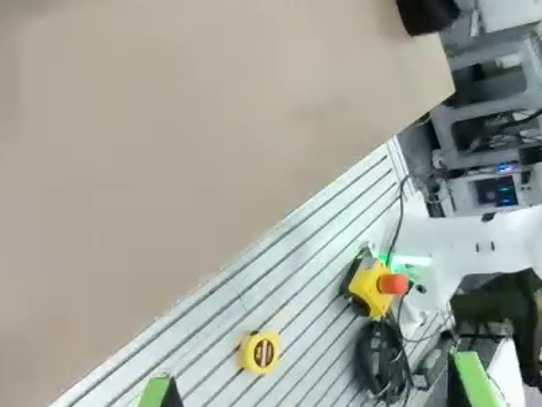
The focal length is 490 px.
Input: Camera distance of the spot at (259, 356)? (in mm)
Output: 665 mm.
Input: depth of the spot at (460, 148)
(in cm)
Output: 280.7 cm.
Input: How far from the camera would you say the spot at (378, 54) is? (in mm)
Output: 742 mm.
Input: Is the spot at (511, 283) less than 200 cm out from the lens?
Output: No.
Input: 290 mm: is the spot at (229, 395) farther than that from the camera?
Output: Yes.
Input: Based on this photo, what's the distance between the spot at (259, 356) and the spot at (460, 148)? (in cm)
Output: 249.8 cm.
